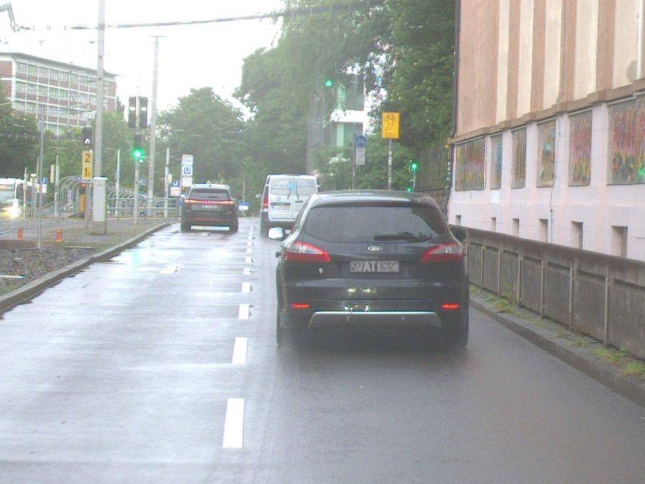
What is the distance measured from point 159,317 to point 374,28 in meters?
49.1

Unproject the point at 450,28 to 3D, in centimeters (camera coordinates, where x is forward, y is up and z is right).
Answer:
(6637, 631, 382)

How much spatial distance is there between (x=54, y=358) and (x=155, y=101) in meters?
57.5

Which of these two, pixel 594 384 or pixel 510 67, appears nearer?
pixel 594 384

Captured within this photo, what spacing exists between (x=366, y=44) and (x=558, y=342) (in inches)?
2025

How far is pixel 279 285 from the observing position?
19.9 metres

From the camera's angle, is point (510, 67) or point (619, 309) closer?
point (619, 309)

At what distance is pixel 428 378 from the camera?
18919mm

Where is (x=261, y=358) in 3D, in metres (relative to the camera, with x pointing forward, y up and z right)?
(19.69, -1.02, -0.53)

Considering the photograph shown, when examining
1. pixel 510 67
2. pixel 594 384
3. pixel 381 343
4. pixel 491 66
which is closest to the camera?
pixel 594 384

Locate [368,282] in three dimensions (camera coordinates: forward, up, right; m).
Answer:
(19.52, -0.35, 0.41)

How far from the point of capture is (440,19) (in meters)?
63.7

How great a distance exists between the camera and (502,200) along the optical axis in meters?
49.8

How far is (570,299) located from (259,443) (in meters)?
10.2

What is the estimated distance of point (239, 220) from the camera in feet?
236

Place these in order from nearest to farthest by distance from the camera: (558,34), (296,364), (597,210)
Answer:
(296,364)
(597,210)
(558,34)

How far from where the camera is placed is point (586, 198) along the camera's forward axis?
3721 cm

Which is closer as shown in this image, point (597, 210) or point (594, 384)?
point (594, 384)

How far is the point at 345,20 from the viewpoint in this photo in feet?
245

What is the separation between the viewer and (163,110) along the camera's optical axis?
76.4 m

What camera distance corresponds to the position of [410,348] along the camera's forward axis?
21189mm

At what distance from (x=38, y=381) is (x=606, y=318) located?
529 centimetres

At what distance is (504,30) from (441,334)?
3171 centimetres
